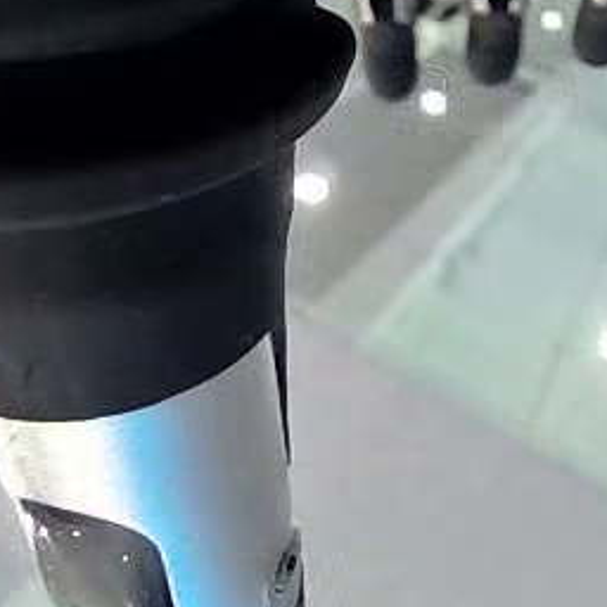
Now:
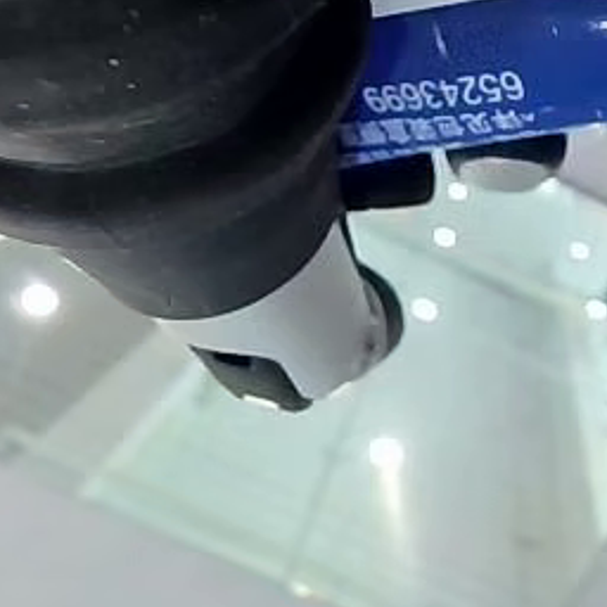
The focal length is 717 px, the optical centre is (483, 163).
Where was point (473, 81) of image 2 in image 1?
moved
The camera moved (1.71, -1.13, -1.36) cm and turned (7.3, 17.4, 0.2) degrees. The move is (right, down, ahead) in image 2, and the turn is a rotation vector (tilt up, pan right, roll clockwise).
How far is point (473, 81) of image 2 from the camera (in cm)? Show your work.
Match in image 1: it moved, so can't triangulate
Estimated depth ~ 8.3 cm
